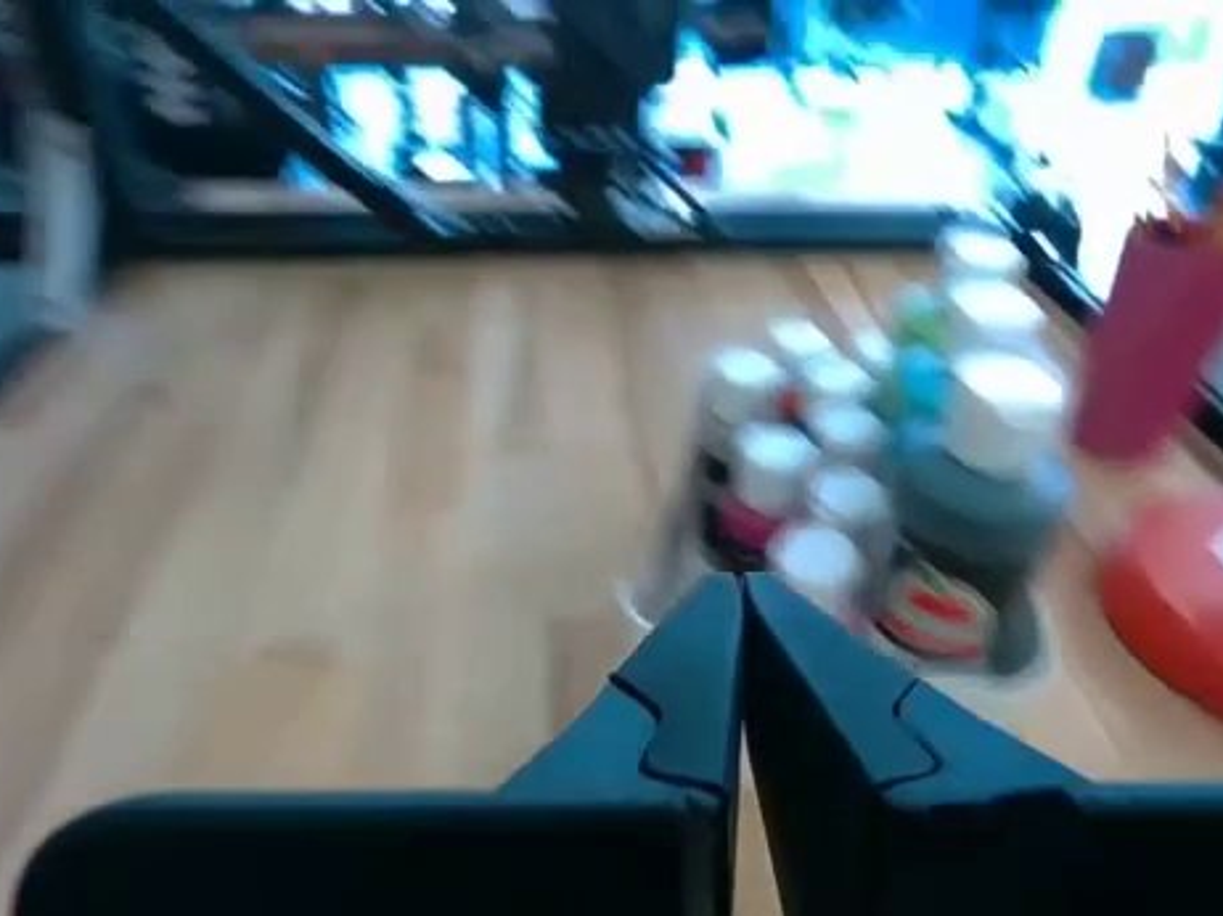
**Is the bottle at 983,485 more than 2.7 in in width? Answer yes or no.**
No.

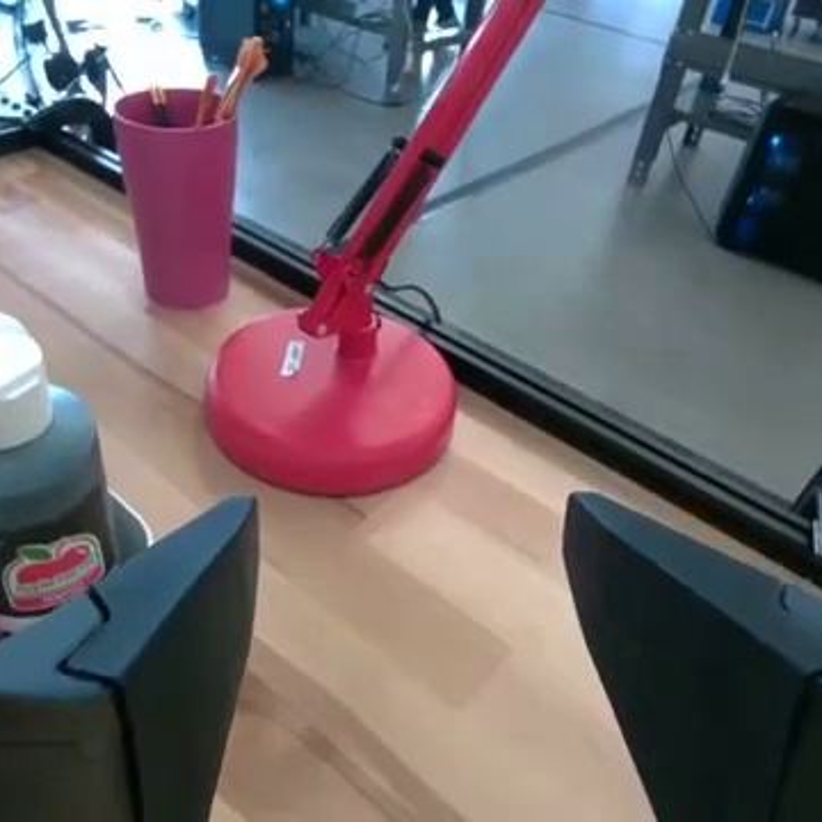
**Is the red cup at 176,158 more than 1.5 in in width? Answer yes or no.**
Yes.

